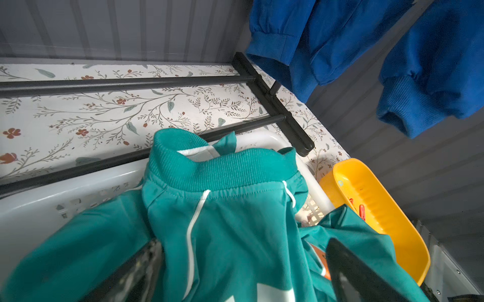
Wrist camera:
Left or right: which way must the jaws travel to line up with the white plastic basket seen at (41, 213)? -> Left.
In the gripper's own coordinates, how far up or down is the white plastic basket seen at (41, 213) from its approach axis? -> 2.0 cm down.
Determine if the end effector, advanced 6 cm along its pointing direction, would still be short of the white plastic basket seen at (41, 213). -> No.
